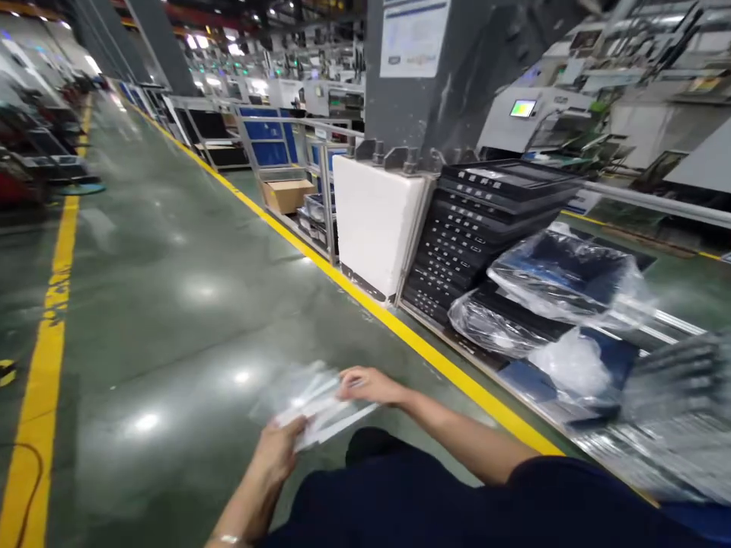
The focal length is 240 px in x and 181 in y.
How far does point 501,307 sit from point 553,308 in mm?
215

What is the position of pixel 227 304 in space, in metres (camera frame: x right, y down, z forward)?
(-0.843, 0.251, 1.576)

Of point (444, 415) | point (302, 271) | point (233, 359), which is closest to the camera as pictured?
point (444, 415)

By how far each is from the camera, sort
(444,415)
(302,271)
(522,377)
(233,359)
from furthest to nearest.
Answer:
1. (302,271)
2. (233,359)
3. (522,377)
4. (444,415)

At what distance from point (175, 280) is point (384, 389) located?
1805 millimetres

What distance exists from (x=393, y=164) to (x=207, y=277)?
1.543 metres

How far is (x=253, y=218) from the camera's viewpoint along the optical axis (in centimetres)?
271.0

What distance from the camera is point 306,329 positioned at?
157.4 centimetres

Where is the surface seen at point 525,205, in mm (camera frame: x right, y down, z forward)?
(531, -300, 738)

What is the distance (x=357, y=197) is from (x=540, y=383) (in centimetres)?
144.3

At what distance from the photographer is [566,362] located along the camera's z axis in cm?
109.7

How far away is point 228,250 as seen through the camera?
6.704 feet

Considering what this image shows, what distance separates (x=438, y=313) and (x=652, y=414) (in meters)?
0.912

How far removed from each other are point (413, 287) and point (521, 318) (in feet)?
2.057

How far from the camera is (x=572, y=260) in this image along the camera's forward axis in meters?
1.038

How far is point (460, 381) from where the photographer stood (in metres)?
1.327

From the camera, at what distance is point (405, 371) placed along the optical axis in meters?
1.365

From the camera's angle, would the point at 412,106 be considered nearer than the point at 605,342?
Yes

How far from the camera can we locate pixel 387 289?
5.256 feet

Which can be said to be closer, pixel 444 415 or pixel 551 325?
pixel 444 415

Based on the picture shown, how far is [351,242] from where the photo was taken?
1.604 meters

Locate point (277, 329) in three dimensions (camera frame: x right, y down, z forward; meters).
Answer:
(-0.533, 0.454, 1.542)

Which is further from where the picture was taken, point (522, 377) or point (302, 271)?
point (302, 271)
